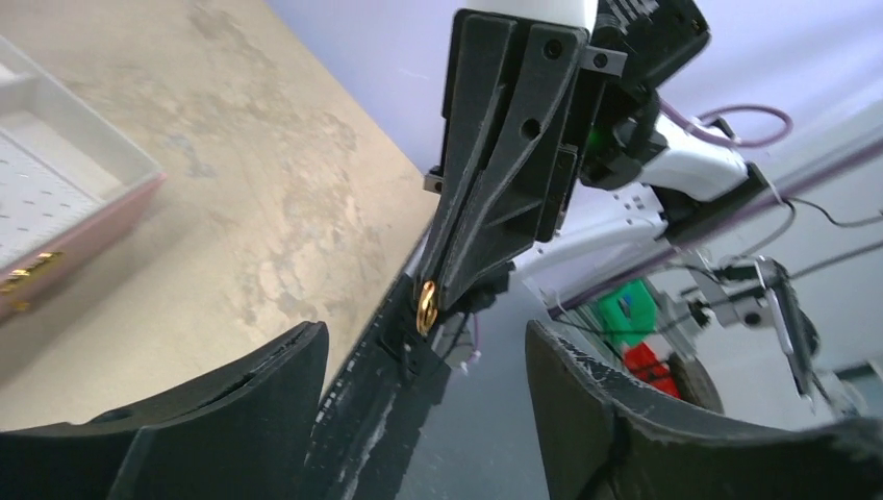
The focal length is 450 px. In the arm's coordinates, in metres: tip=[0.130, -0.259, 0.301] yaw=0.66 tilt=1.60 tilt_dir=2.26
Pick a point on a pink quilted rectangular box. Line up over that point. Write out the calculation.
Pink quilted rectangular box: at (90, 213)
Where the gripper would land: below the image
Offset right in the image ≈ -0.122 m
Offset up in the image ≈ 0.139 m
Image right, in the arm's axes = (cos(yaw), sin(yaw)) = (cos(0.66), sin(0.66)) = (0.790, 0.613)
Image up, in the arm's axes = (-sin(yaw), cos(yaw)) = (-0.613, 0.790)
Move = offset right × image right + offset up × image up = -0.122 × (0.790, 0.613) + 0.139 × (-0.613, 0.790) = (-0.182, 0.035) m
Target = tip + move = (0.130, -0.259) + (-0.182, 0.035) = (-0.052, -0.224) m
Length of the move = √((-0.182)² + 0.035²) = 0.185 m
Lined up before moving (within 0.02 m)? 0.185 ≥ 0.02, so no
